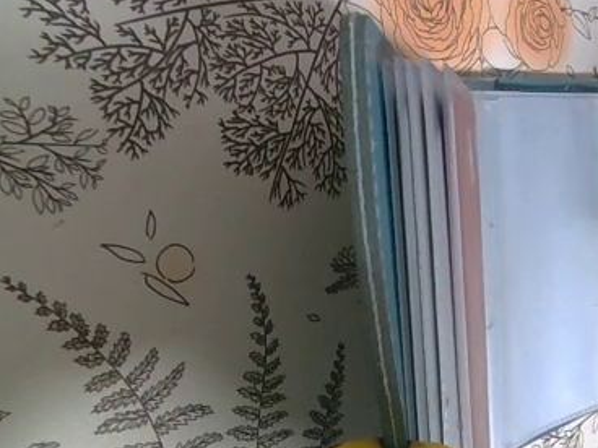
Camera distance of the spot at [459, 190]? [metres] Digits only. 0.092
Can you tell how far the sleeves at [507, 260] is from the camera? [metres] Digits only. 0.160
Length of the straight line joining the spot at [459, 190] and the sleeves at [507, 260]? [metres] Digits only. 0.076
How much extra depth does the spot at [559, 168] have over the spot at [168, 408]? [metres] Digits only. 0.051
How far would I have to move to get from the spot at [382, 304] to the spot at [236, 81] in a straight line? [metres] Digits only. 0.062
